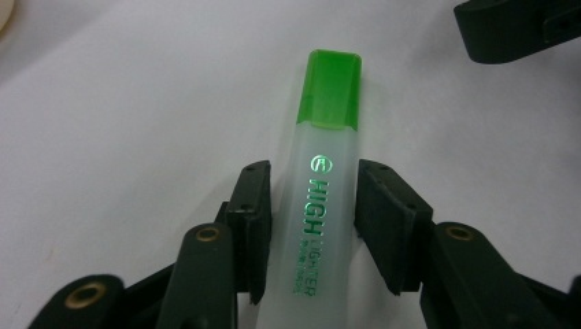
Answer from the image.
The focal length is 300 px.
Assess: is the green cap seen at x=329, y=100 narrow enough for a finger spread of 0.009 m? No
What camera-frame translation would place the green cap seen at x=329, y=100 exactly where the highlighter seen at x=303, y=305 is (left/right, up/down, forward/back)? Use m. Left by 0.012 m, then down by 0.067 m, then back by 0.032 m
